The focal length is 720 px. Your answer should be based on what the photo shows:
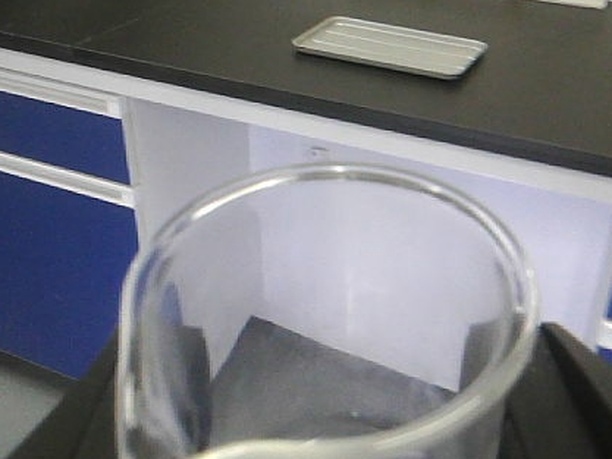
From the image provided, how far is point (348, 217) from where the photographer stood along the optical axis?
0.412 feet

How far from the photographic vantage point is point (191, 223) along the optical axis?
4.47 inches

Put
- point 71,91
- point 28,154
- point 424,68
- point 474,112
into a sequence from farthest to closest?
point 28,154, point 71,91, point 424,68, point 474,112

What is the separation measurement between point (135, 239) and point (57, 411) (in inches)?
42.36

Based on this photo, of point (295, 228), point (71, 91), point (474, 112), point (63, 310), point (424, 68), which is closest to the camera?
point (295, 228)

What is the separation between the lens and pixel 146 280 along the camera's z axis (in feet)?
0.342

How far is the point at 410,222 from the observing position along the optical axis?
0.119 metres

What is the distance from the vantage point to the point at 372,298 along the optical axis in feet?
0.429

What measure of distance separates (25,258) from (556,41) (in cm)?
94.2

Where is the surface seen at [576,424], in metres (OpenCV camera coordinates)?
(0.034, 0.024, 0.091)

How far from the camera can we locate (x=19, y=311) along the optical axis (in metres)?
1.377

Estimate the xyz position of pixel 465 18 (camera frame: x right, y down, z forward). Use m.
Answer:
(0.249, -0.329, 1.104)

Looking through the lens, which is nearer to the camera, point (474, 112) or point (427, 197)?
point (427, 197)

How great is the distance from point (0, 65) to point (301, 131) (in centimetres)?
48.7

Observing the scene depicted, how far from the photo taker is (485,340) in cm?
10.7

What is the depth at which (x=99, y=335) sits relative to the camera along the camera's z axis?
130.4cm

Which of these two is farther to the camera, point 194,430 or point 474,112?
point 474,112

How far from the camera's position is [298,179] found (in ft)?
0.414

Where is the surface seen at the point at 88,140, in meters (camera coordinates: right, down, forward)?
(-0.319, -0.133, 1.078)

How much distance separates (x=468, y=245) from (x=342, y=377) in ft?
0.106

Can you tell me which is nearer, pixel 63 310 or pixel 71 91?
pixel 71 91

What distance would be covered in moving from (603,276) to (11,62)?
33.52 inches

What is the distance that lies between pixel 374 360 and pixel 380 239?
22 millimetres
